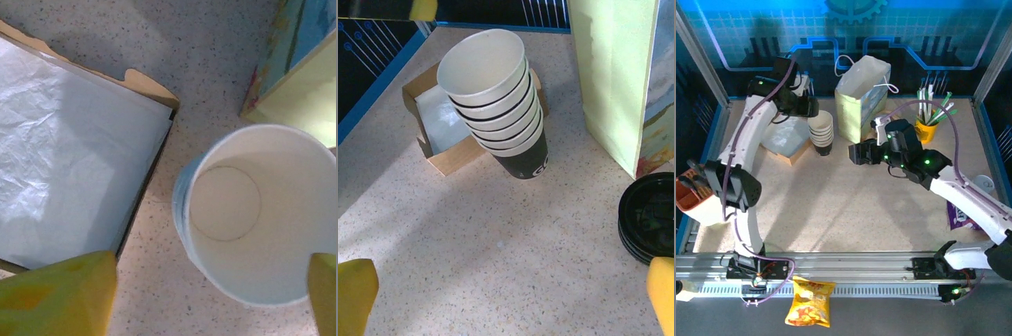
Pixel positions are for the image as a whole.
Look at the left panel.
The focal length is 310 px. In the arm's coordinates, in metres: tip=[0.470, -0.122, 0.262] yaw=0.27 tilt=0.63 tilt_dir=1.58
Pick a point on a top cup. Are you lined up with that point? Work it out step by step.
Top cup: pixel (269, 211)
Going straight down, the gripper lands at: (170, 216)
Error right in the image ≈ 0.072 m
Error up in the image ≈ 0.010 m
Image right, in the arm's axes = (cos(yaw), sin(yaw)) = (cos(0.27), sin(0.27)) = (0.964, 0.267)
Image up, in the arm's axes = (-sin(yaw), cos(yaw)) = (-0.267, 0.964)
Move = error right × image right + error up × image up = 0.072 × (0.964, 0.267) + 0.010 × (-0.267, 0.964) = (0.067, 0.029) m
New position = tip + move = (0.470, -0.122) + (0.067, 0.029) = (0.537, -0.093) m
Distance to move = √(0.067² + 0.029²) = 0.073 m
Lined up (within 0.02 m)? 0.073 ≥ 0.02, so no
